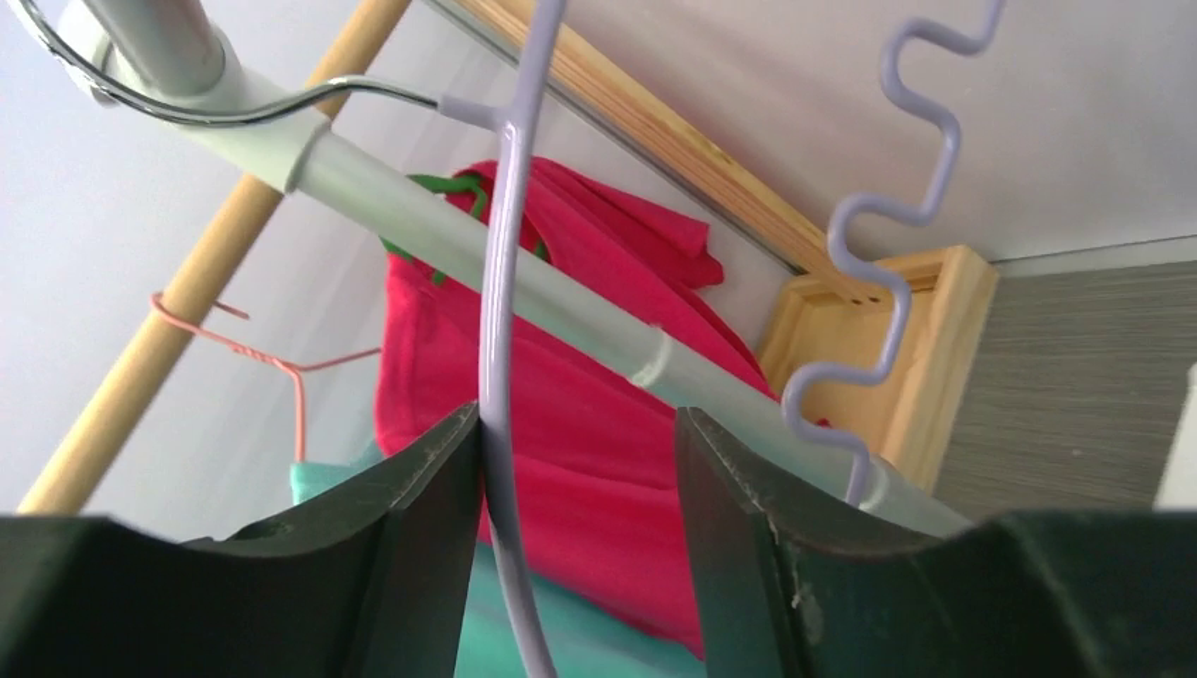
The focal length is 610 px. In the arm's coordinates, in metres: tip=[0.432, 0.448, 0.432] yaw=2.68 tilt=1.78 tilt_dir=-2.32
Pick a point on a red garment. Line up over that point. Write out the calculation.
Red garment: at (592, 427)
Going straight down, the gripper lands: below the picture
Offset right in the picture ≈ -0.126 m
Offset up in the picture ≈ 0.209 m
Picture right, in the arm's axes = (cos(yaw), sin(yaw)) = (cos(2.68), sin(2.68)) = (-0.895, 0.445)
Picture up, in the arm's axes = (-sin(yaw), cos(yaw)) = (-0.445, -0.895)
Move = offset right × picture right + offset up × picture up = -0.126 × (-0.895, 0.445) + 0.209 × (-0.445, -0.895) = (0.020, -0.243) m
Target = tip + move = (0.432, 0.448) + (0.020, -0.243) = (0.452, 0.205) m
Length of the move = √(0.020² + (-0.243)²) = 0.244 m
Already lined up (within 0.02 m)? 0.244 ≥ 0.02, so no
